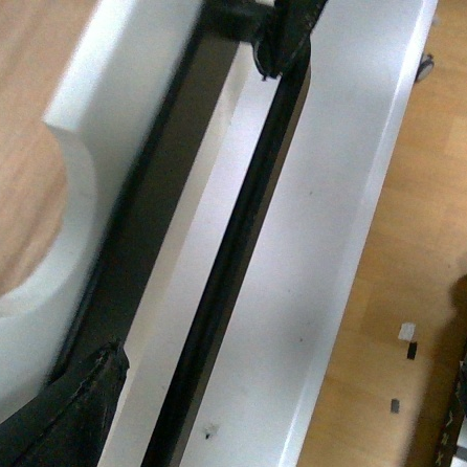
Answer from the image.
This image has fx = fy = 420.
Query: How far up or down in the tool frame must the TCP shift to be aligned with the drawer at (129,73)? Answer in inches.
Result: Up by 2.3 in
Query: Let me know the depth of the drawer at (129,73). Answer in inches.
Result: Approximately 3.7 in
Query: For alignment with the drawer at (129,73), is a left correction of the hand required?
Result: Yes
